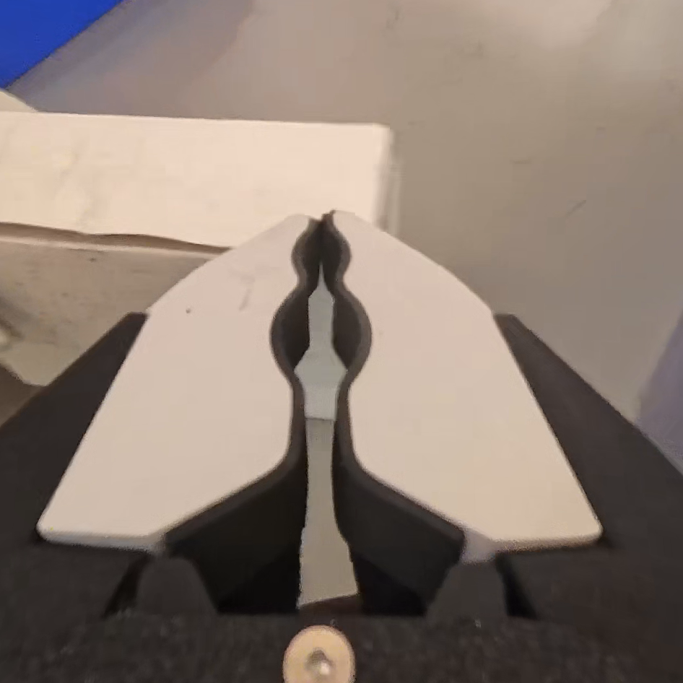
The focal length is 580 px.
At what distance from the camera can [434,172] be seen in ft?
0.976

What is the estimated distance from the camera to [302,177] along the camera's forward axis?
0.150 meters

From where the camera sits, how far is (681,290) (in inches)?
10.06

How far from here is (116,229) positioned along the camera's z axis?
0.145 m

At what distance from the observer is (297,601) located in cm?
20.7

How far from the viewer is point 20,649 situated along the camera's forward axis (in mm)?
57

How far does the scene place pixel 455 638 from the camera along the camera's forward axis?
0.056m

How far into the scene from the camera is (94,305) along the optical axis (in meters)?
0.172
